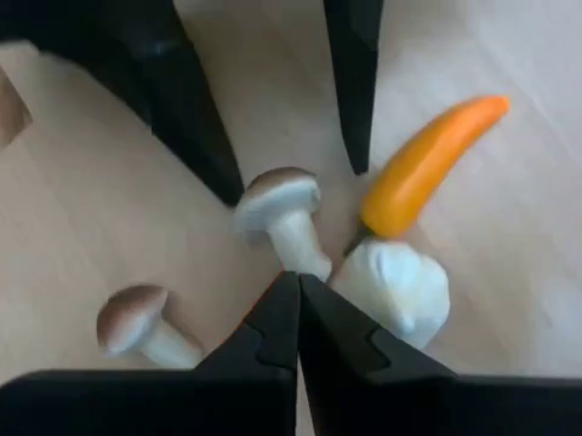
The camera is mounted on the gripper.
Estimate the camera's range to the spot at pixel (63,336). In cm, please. 14.9
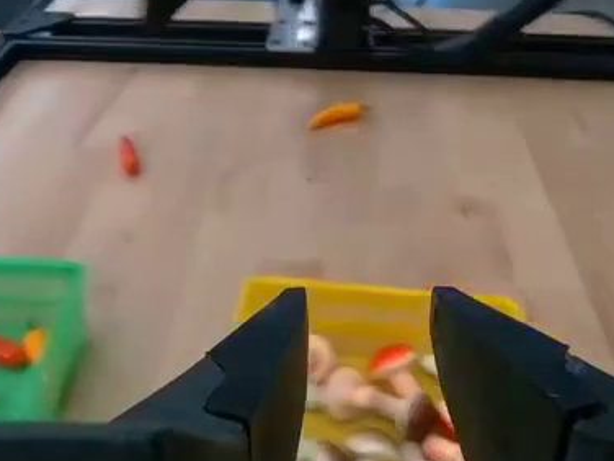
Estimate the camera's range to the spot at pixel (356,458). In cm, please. 26.1
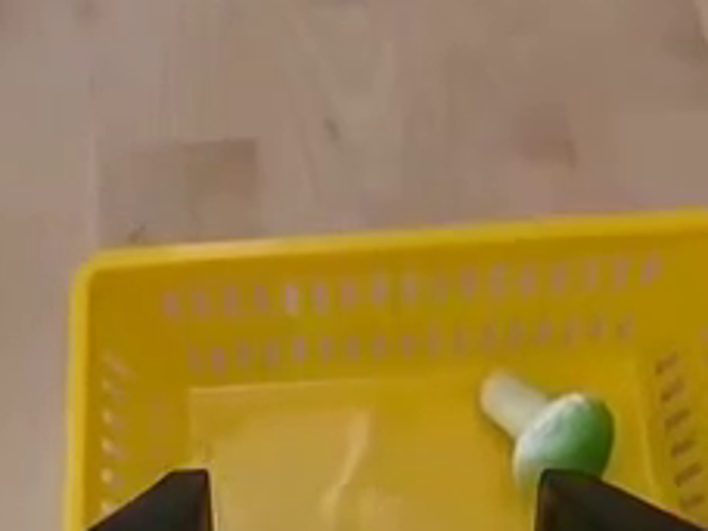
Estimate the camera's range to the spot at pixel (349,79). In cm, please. 31.8
